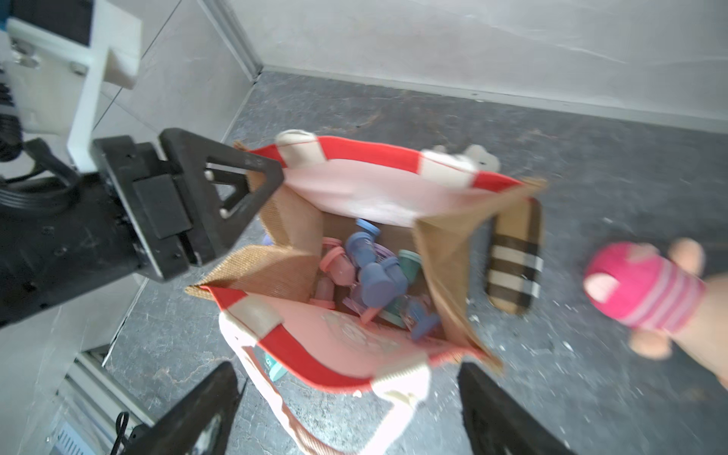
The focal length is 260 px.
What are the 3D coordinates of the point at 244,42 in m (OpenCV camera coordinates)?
(-0.260, -0.417, 0.614)

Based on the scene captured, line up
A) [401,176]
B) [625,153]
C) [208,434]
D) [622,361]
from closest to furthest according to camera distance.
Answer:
1. [208,434]
2. [401,176]
3. [622,361]
4. [625,153]

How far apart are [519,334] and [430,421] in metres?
0.164

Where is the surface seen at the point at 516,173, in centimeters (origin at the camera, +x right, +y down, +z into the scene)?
(26.5, -8.2, 41.0)

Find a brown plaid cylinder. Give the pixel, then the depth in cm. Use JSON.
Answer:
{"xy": [512, 256], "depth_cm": 34.4}

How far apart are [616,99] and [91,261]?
0.617 m

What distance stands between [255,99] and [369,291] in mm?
539

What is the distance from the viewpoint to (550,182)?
0.394 metres

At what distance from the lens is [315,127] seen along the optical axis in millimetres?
542

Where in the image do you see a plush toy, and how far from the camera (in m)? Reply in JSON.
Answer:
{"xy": [646, 291], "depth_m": 0.275}

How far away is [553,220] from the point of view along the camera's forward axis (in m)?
0.378

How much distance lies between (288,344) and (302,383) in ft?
0.808

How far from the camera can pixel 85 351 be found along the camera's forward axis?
1.760 feet

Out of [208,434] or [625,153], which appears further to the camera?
[625,153]

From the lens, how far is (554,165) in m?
0.400

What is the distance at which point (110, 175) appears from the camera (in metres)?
0.120

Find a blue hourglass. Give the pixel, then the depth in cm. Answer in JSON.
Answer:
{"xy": [376, 271], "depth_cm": 32.1}

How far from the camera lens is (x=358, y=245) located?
1.210ft

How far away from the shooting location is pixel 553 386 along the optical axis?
0.323 metres

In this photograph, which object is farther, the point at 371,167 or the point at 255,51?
the point at 255,51
